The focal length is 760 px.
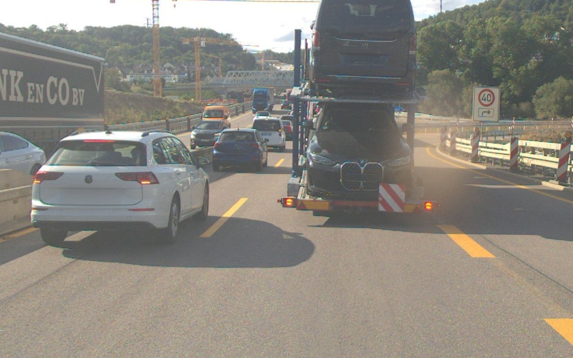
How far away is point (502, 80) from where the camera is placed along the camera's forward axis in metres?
35.4

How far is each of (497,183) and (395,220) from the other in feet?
34.5

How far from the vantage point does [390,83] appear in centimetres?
1277

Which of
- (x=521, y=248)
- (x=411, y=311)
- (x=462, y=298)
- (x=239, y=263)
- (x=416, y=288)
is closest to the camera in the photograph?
(x=411, y=311)

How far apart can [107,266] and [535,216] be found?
8429 mm

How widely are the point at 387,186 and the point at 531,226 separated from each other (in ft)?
8.32

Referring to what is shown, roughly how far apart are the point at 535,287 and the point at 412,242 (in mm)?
3209

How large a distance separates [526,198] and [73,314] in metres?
13.4

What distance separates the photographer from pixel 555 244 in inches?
417

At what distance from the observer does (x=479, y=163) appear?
102 feet

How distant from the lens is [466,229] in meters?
12.0

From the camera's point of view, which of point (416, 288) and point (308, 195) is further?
point (308, 195)

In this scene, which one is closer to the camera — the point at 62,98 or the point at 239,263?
the point at 239,263

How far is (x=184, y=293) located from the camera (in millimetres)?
7398

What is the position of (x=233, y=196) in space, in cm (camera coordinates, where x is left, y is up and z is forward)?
(120, -39, 1754)

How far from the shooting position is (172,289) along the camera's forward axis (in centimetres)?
758

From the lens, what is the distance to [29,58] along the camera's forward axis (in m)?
24.7

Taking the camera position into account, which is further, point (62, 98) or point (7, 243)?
point (62, 98)

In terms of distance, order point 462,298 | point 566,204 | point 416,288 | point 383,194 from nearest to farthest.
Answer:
point 462,298 < point 416,288 < point 383,194 < point 566,204

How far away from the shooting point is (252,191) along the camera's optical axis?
61.5ft

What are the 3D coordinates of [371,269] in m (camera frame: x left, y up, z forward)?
(-0.96, -0.98, 8.65)

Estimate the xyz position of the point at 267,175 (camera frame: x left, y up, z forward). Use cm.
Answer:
(61, 11, 2488)

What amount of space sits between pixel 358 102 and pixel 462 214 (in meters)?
3.03
